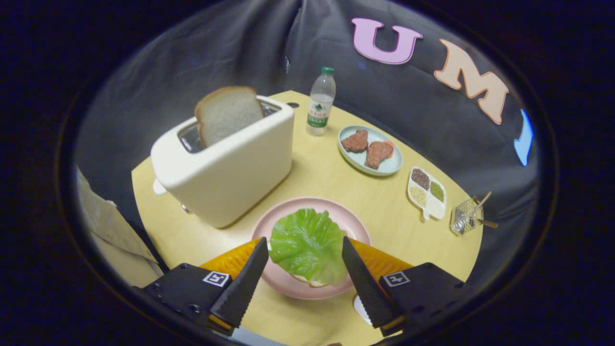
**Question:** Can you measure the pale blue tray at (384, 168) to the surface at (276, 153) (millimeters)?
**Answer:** roughly 298 millimeters

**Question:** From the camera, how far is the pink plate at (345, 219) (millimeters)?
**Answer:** Maybe 279 millimeters.

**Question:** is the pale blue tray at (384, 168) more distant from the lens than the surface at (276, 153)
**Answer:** yes

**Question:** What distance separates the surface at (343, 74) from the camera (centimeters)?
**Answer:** Its depth is about 53.0 centimeters.

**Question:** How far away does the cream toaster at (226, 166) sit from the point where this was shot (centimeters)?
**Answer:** 16.4 centimeters or so.

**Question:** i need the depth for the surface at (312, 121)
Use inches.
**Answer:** About 15.8 inches from the camera.

